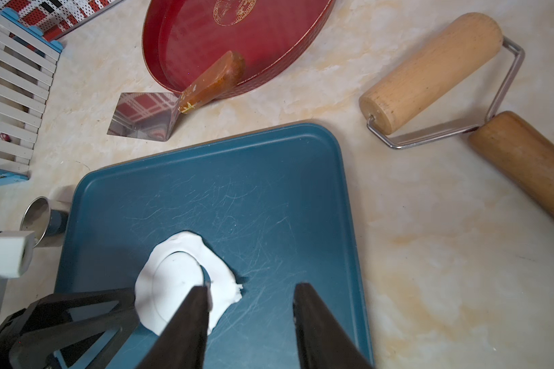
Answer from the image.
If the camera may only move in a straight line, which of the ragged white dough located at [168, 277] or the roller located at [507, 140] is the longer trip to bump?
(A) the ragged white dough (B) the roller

A

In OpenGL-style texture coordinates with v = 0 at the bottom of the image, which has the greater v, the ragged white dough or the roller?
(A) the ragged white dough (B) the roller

B

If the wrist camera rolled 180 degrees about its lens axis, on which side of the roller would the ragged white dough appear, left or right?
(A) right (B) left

A

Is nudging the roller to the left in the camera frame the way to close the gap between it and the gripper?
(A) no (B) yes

B

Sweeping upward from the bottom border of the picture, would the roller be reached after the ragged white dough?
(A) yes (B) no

A

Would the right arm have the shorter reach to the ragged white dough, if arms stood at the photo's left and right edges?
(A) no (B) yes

A

